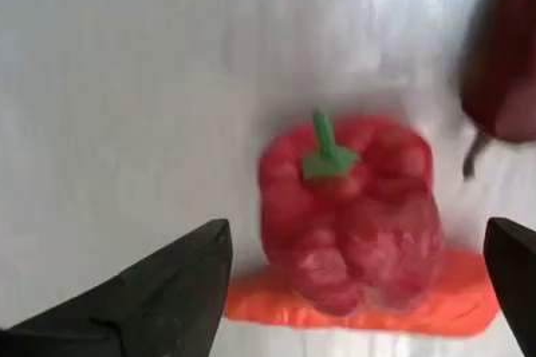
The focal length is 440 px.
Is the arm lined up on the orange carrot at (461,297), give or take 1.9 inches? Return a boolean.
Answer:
False
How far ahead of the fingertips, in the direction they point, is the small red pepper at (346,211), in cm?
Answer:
3.0 centimeters.
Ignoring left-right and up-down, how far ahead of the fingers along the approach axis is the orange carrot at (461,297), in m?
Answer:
0.060 meters.
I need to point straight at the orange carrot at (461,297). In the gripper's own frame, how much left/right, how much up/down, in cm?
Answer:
Right by 5.2 centimeters, then down by 6.4 centimeters.
